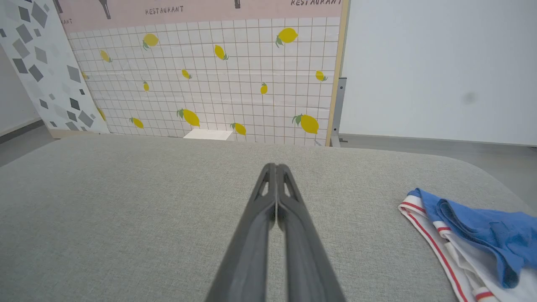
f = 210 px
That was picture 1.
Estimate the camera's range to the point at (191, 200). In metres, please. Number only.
0.316
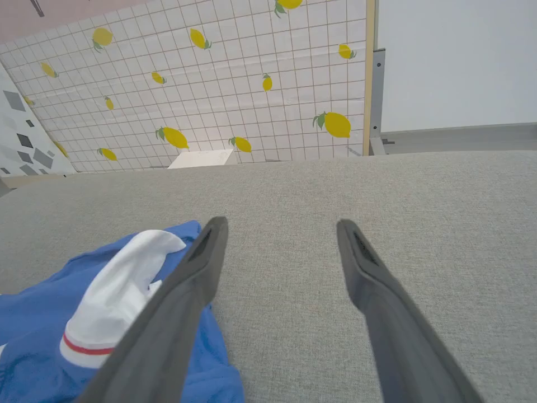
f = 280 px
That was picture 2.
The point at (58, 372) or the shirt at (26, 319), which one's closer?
point at (58, 372)
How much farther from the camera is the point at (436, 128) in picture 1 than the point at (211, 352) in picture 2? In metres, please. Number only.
0.821
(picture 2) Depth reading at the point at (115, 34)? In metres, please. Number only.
0.847
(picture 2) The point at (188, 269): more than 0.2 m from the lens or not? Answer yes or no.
no
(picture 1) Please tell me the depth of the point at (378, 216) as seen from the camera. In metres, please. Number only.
0.282
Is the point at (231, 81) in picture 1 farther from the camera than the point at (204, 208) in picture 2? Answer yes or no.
yes
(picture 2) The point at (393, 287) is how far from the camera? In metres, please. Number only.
0.076
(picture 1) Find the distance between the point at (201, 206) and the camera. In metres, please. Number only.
0.306
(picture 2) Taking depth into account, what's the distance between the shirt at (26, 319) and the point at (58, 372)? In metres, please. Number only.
0.090
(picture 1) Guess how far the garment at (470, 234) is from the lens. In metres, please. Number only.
0.215
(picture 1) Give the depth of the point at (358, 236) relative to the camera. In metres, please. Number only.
0.255
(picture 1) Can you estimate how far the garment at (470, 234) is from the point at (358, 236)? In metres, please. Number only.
0.115
